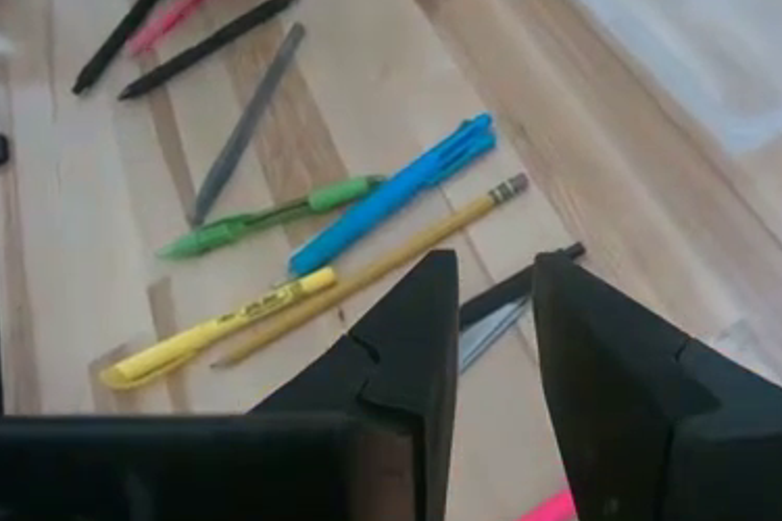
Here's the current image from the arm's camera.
[request] If the picture were reflected across its vertical centre line, is the blue pen at pixel (x=436, y=165) then to the left or right of the green pen at pixel (x=228, y=230)?
[reply] left
[request] Seen from the camera, does reaching the blue pen at pixel (x=436, y=165) from its right put the hand between the green pen at pixel (x=228, y=230) and the blue pen at pixel (x=436, y=165)?
[reply] no
